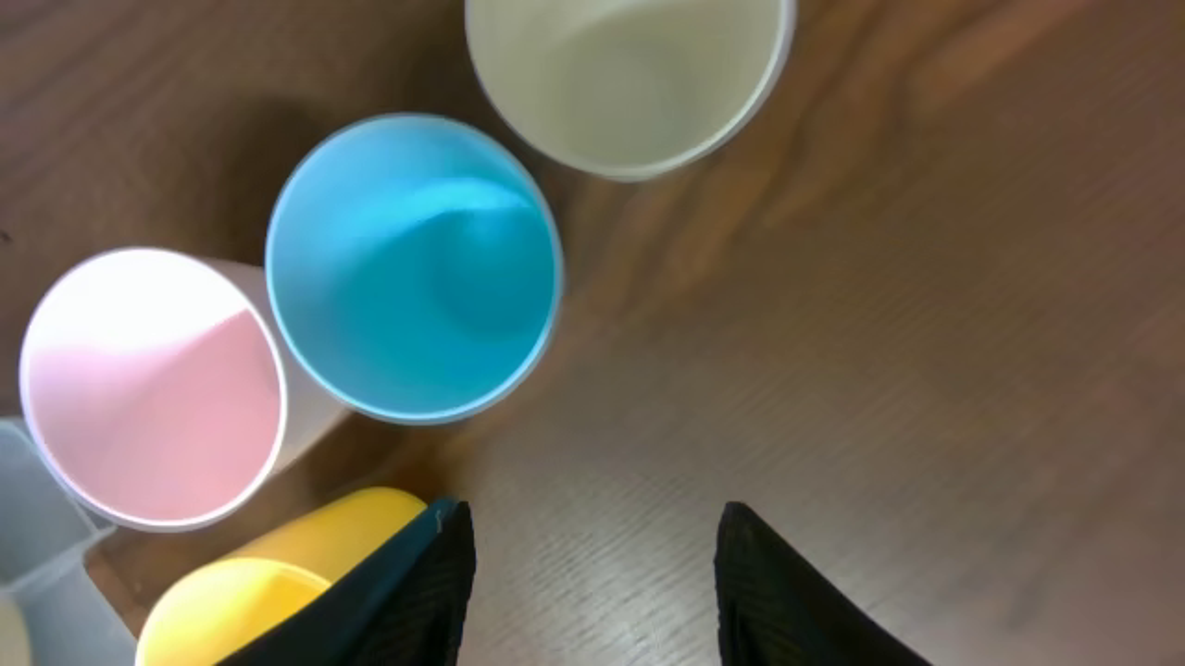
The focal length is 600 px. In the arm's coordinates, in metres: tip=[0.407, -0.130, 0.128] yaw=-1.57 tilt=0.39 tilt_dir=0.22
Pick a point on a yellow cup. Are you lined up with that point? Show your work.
Yellow cup: pixel (249, 591)
Where the gripper would land: (620, 404)
Offset right in the image ≈ -0.104 m
Offset up in the image ≈ -0.045 m
Image right, in the arm's axes = (cos(yaw), sin(yaw)) = (cos(-1.57), sin(-1.57)) = (0.001, -1.000)
Image up, in the arm's axes = (-sin(yaw), cos(yaw)) = (1.000, 0.001)
Move = offset right × image right + offset up × image up = -0.104 × (0.001, -1.000) + (-0.045) × (1.000, 0.001) = (-0.045, 0.104) m
Goal = tip + move = (0.407, -0.130) + (-0.045, 0.104) = (0.362, -0.026) m
Length of the move = √((-0.045)² + 0.104²) = 0.113 m
Lined up (within 0.02 m)? 0.113 ≥ 0.02, so no
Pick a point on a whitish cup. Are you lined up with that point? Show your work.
Whitish cup: pixel (626, 82)
Where the gripper would land: (620, 404)
Offset right in the image ≈ 0.001 m
Offset up in the image ≈ 0.119 m
Image right, in the arm's axes = (cos(yaw), sin(yaw)) = (cos(-1.57), sin(-1.57)) = (0.001, -1.000)
Image up, in the arm's axes = (-sin(yaw), cos(yaw)) = (1.000, 0.001)
Move = offset right × image right + offset up × image up = 0.001 × (0.001, -1.000) + 0.119 × (1.000, 0.001) = (0.119, -0.001) m
Goal = tip + move = (0.407, -0.130) + (0.119, -0.001) = (0.526, -0.131) m
Length of the move = √(0.119² + (-0.001)²) = 0.119 m
Lined up (within 0.02 m)? 0.119 ≥ 0.02, so no
